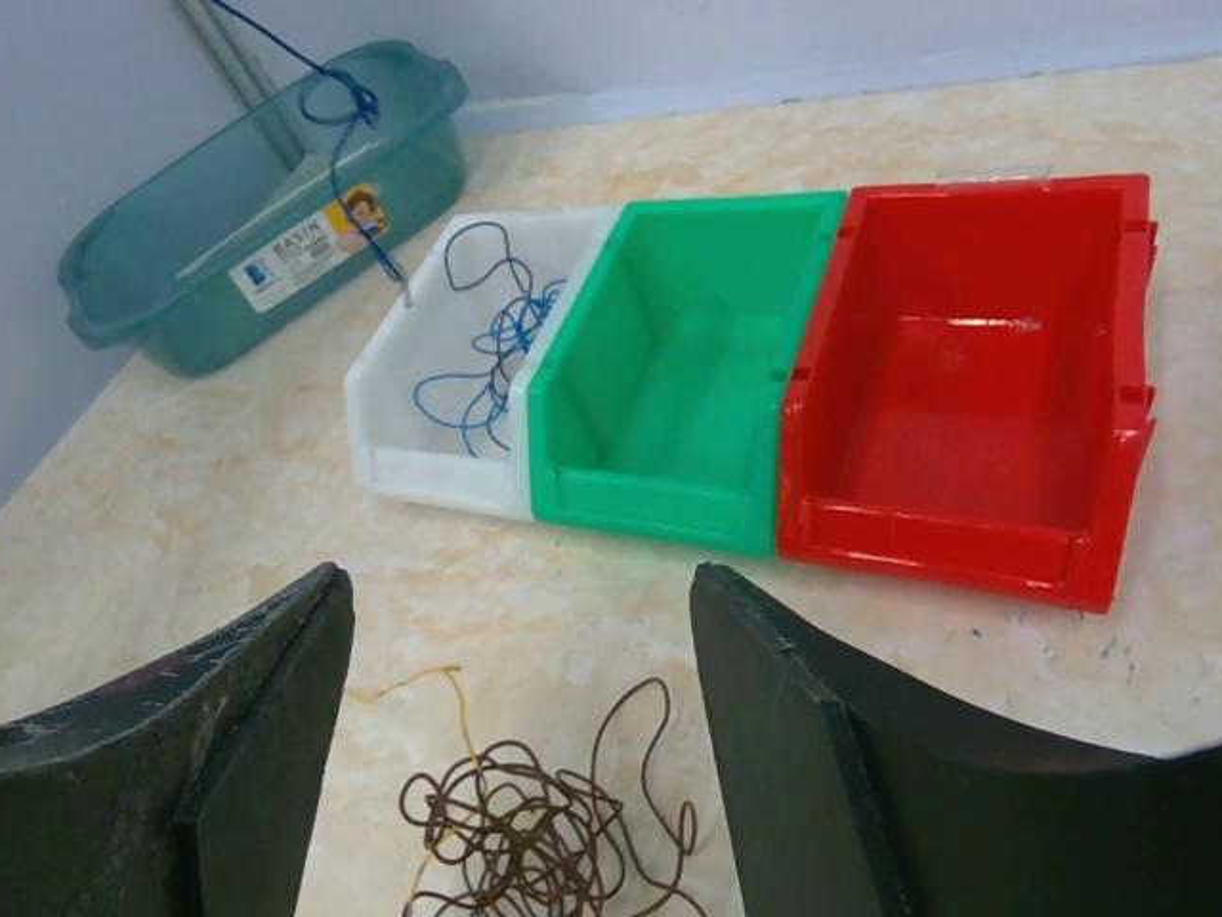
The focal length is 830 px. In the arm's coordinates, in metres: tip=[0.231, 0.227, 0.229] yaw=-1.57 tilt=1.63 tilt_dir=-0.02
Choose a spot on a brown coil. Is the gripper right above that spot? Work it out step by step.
Brown coil: at (520, 822)
Spot straight below the gripper: (752, 909)
Error right in the picture ~ -0.091 m
Error up in the picture ~ 0.043 m
Picture right, in the arm's axes = (cos(yaw), sin(yaw)) = (cos(-1.57), sin(-1.57)) = (0.001, -1.000)
Picture up, in the arm's axes = (-sin(yaw), cos(yaw)) = (1.000, 0.001)
Move = error right * picture right + error up * picture up = -0.091 * (0.001, -1.000) + 0.043 * (1.000, 0.001) = (0.043, 0.091) m
New position = tip + move = (0.231, 0.227) + (0.043, 0.091) = (0.274, 0.318) m
Length of the move = sqrt(0.043**2 + 0.091**2) = 0.101 m
Lined up (within 0.02 m)? 0.101 >= 0.02, so no
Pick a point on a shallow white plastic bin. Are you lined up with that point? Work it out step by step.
Shallow white plastic bin: at (413, 463)
Spot straight below the gripper: (752, 909)
Error right in the picture ~ -0.136 m
Error up in the picture ~ 0.222 m
Picture right, in the arm's axes = (cos(yaw), sin(yaw)) = (cos(-1.57), sin(-1.57)) = (0.001, -1.000)
Picture up, in the arm's axes = (-sin(yaw), cos(yaw)) = (1.000, 0.001)
Move = error right * picture right + error up * picture up = -0.136 * (0.001, -1.000) + 0.222 * (1.000, 0.001) = (0.222, 0.136) m
New position = tip + move = (0.231, 0.227) + (0.222, 0.136) = (0.453, 0.363) m
Length of the move = sqrt(0.222**2 + 0.136**2) = 0.260 m
Lined up (within 0.02 m)? 0.260 >= 0.02, so no
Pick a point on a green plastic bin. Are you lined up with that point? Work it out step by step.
Green plastic bin: at (661, 381)
Spot straight below the gripper: (752, 909)
Error right in the picture ~ -0.002 m
Error up in the picture ~ 0.273 m
Picture right, in the arm's axes = (cos(yaw), sin(yaw)) = (cos(-1.57), sin(-1.57)) = (0.001, -1.000)
Picture up, in the arm's axes = (-sin(yaw), cos(yaw)) = (1.000, 0.001)
Move = error right * picture right + error up * picture up = -0.002 * (0.001, -1.000) + 0.273 * (1.000, 0.001) = (0.273, 0.002) m
New position = tip + move = (0.231, 0.227) + (0.273, 0.002) = (0.504, 0.229) m
Length of the move = sqrt(0.273**2 + 0.002**2) = 0.273 m
Lined up (within 0.02 m)? 0.273 >= 0.02, so no
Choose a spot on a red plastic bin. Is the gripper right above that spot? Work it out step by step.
Red plastic bin: at (970, 396)
Spot straight below the gripper: (752, 909)
Error right in the picture ~ 0.143 m
Error up in the picture ~ 0.208 m
Picture right, in the arm's axes = (cos(yaw), sin(yaw)) = (cos(-1.57), sin(-1.57)) = (0.001, -1.000)
Picture up, in the arm's axes = (-sin(yaw), cos(yaw)) = (1.000, 0.001)
Move = error right * picture right + error up * picture up = 0.143 * (0.001, -1.000) + 0.208 * (1.000, 0.001) = (0.208, -0.143) m
New position = tip + move = (0.231, 0.227) + (0.208, -0.143) = (0.439, 0.084) m
Length of the move = sqrt(0.208**2 + (-0.143)**2) = 0.252 m
Lined up (within 0.02 m)? 0.252 >= 0.02, so no
